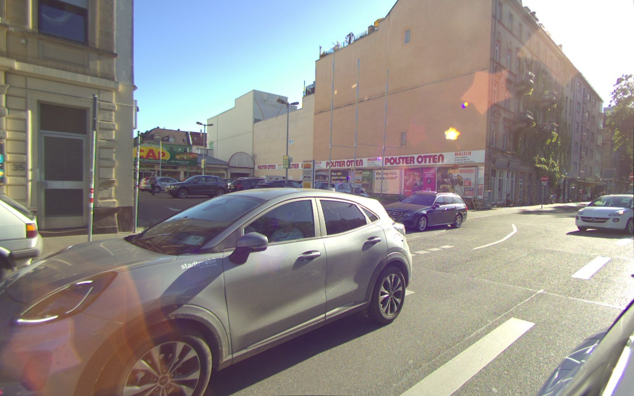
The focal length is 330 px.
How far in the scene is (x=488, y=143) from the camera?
2662 cm

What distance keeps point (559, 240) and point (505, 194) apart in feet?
73.4

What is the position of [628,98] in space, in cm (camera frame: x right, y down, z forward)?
(4555, -1326, 4731)

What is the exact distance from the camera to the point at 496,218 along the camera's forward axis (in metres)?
17.7

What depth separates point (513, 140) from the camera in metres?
30.2

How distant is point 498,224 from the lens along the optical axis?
49.2 ft

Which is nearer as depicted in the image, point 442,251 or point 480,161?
point 442,251

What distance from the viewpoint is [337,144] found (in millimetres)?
42072

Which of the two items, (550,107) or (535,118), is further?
(550,107)

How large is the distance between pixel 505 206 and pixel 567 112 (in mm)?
25540

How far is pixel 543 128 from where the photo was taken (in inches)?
1405

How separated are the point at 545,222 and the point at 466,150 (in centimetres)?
1348

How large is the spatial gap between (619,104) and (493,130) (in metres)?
47.5

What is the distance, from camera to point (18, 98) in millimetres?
7914

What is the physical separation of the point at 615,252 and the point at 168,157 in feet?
172

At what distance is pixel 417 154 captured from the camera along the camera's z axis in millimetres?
31994

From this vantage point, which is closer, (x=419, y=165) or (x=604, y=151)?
(x=419, y=165)

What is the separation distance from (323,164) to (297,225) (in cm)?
4130

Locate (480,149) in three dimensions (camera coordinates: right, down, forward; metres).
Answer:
(13.85, -3.50, 27.03)

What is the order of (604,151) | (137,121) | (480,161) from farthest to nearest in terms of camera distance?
(604,151) → (480,161) → (137,121)

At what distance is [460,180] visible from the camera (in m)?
28.4

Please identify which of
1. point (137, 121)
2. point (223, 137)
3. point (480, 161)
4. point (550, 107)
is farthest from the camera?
point (223, 137)

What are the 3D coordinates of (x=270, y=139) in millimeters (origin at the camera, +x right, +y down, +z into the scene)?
(-7508, -9237, 57861)
